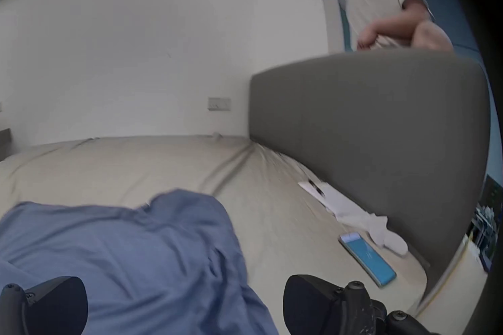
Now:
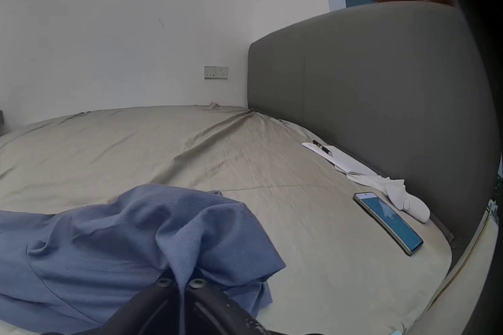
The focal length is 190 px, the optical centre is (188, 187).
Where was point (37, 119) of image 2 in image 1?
[45, 141]
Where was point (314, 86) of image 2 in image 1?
[311, 126]
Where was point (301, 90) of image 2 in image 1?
[300, 129]
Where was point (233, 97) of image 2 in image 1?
[236, 127]
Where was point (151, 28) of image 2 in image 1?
[158, 59]
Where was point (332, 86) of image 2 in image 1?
[328, 129]
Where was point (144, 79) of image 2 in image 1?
[151, 108]
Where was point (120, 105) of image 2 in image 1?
[127, 133]
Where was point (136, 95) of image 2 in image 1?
[142, 124]
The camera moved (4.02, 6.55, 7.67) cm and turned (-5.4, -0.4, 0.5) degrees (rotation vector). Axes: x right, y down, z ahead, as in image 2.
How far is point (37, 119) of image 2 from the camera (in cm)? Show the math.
In image 1: (45, 141)
Lens distortion: too large to triangulate
Estimated depth ~ 125.5 cm
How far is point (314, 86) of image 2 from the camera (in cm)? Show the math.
In image 1: (311, 126)
Lens distortion: too large to triangulate
Estimated depth ~ 55.1 cm
